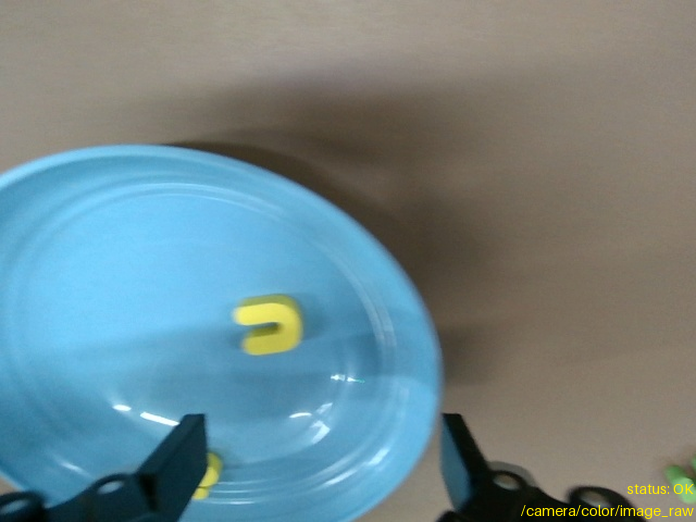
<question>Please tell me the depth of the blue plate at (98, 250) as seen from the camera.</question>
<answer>~6.3 inches</answer>
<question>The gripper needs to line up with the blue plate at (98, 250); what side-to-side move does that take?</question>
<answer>left: 3.4 inches</answer>
